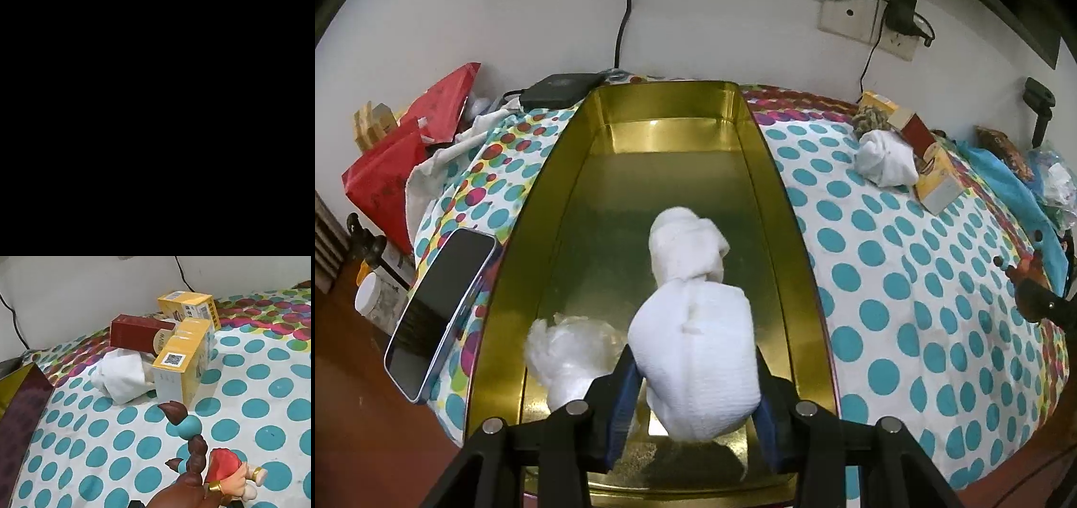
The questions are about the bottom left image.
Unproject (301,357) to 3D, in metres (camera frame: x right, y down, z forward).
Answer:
(0.149, -0.032, 0.242)

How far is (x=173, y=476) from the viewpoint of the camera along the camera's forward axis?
194 mm

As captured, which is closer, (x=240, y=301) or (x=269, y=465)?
(x=269, y=465)

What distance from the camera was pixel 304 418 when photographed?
18.6cm

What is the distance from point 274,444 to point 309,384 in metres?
0.076

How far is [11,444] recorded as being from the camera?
285 millimetres

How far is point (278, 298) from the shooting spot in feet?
1.188

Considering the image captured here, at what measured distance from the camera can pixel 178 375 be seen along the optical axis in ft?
0.708

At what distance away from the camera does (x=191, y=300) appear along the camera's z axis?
32.4 cm

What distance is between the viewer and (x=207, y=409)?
0.237 meters

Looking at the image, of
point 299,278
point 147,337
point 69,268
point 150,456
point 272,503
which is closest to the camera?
point 272,503

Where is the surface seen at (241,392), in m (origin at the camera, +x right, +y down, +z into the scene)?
(0.081, 0.008, 0.237)

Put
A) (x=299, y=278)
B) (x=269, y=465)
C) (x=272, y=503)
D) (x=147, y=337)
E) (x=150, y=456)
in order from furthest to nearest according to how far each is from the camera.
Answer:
(x=299, y=278)
(x=147, y=337)
(x=150, y=456)
(x=269, y=465)
(x=272, y=503)

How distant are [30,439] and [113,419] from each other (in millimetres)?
135

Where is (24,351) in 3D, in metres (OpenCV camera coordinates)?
(-0.330, -0.091, 0.601)

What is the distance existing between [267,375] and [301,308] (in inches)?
6.30

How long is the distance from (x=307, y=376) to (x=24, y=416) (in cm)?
34.2

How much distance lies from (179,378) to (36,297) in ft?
1.410

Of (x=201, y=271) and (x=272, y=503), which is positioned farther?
(x=201, y=271)

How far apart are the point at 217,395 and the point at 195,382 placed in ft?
0.080

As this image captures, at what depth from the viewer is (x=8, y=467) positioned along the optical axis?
0.884 feet

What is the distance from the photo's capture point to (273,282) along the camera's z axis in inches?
15.26

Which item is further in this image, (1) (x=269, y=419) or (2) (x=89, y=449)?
(2) (x=89, y=449)
